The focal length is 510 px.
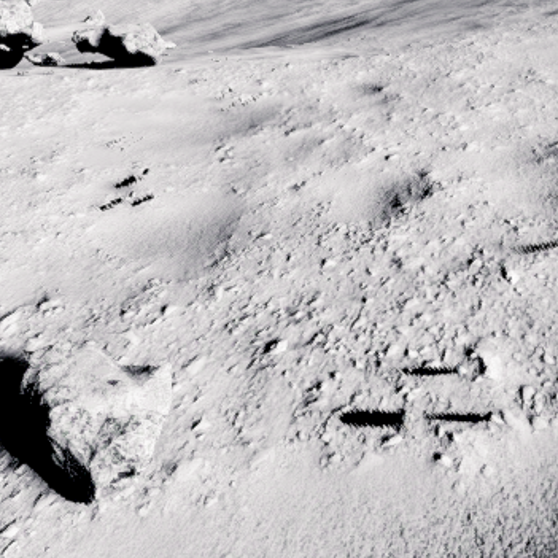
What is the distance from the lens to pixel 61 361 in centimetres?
202

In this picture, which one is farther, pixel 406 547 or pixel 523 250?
pixel 523 250

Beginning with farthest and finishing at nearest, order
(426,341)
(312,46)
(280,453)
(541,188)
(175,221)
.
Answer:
(312,46) > (175,221) > (541,188) > (426,341) > (280,453)

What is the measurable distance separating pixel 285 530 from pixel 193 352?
3.13 feet

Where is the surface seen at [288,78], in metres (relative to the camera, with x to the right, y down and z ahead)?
(0.12, -2.11, 5.27)

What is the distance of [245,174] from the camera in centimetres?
383

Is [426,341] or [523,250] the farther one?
[523,250]

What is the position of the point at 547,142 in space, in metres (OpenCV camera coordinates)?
(1.82, -0.92, 3.23)

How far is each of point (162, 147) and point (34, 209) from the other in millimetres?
1105

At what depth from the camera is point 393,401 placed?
1.84 meters

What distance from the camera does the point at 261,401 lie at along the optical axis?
199cm

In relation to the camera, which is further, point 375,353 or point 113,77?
point 113,77

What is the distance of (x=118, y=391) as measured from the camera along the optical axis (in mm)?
1845

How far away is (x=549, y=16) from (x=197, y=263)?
644cm

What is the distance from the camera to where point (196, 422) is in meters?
1.99

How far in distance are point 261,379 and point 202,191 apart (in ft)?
6.43

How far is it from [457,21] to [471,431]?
810cm

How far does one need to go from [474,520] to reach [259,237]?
1.95 metres

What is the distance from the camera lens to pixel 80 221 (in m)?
3.44

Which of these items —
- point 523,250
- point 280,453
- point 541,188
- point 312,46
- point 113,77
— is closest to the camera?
point 280,453

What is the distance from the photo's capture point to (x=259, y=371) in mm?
2127

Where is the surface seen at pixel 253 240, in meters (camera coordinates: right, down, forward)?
(-0.14, -0.23, 3.00)

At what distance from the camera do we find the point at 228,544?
1576mm
